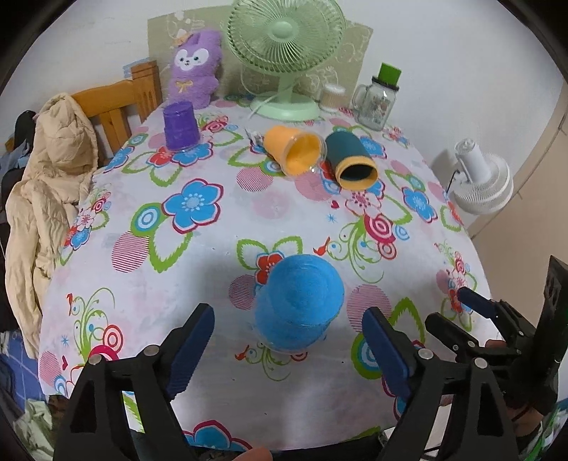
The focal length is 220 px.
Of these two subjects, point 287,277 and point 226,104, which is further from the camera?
point 226,104

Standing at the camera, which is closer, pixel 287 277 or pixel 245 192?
pixel 287 277

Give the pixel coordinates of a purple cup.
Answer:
(180,125)

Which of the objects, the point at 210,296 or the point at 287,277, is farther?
the point at 210,296

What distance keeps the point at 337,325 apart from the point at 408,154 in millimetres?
461

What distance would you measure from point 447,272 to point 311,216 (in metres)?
0.229

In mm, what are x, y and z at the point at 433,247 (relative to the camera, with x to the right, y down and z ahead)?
(231, 0, 287)

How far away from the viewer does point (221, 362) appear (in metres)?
0.175

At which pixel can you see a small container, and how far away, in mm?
[332, 98], 458 mm

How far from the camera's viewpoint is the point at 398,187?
352mm

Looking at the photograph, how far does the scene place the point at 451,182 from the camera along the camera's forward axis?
0.602 meters

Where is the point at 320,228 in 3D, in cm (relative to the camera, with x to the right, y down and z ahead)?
(4.3, -2.4, 27.3)

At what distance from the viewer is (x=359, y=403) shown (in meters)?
0.166

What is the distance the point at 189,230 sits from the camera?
246mm

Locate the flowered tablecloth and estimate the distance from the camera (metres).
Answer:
(213, 270), 0.224 metres

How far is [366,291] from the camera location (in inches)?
9.22

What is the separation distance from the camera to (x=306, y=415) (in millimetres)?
158

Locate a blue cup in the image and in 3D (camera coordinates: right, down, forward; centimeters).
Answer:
(300, 301), at (0.9, 3.5, 13.6)

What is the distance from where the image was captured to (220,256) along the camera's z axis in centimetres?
23.4

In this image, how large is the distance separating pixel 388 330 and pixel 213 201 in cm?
25.6

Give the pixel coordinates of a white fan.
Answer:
[479,181]

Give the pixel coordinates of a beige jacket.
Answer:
(46,170)

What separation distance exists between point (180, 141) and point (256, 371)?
0.357 m
